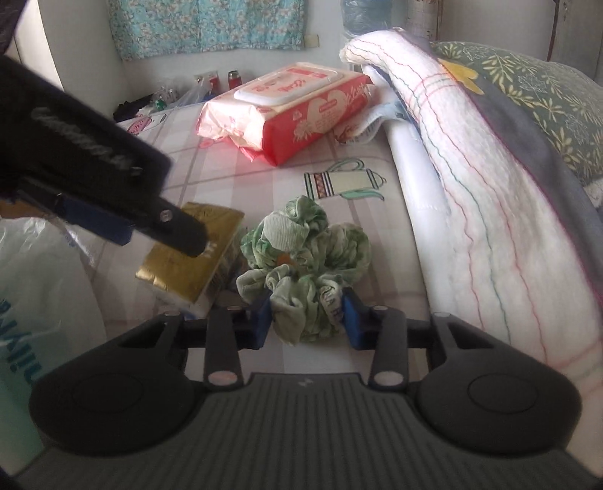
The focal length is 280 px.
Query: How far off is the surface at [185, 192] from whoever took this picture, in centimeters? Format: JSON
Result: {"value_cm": 26.8}
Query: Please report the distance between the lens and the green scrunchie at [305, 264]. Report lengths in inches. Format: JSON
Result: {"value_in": 5.3}
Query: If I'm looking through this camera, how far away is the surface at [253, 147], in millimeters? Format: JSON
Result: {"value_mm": 252}
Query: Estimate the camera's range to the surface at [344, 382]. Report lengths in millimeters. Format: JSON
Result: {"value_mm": 57}
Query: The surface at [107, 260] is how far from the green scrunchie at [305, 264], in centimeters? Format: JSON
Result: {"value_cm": 20.6}
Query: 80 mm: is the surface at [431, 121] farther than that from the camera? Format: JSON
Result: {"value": true}
